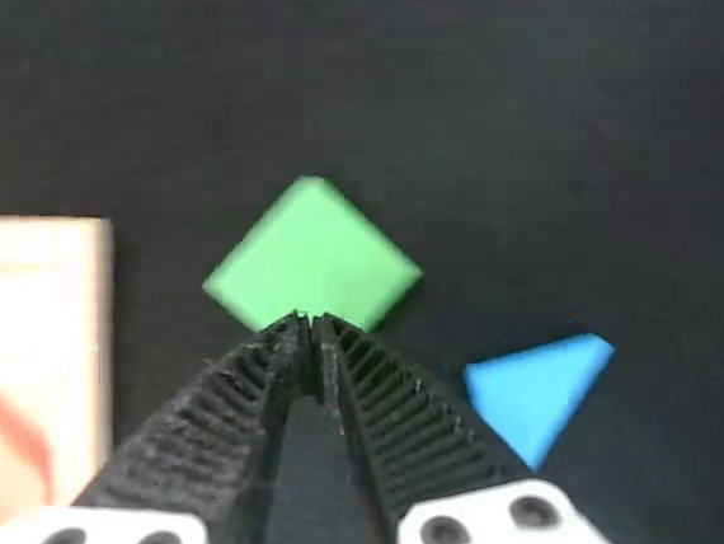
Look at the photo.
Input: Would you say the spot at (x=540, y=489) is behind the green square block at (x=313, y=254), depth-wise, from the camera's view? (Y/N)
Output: N.
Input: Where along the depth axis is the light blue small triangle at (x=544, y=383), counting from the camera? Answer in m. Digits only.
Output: 0.142
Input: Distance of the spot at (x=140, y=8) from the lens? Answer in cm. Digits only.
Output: 14.1
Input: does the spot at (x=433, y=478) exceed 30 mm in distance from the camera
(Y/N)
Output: Y.
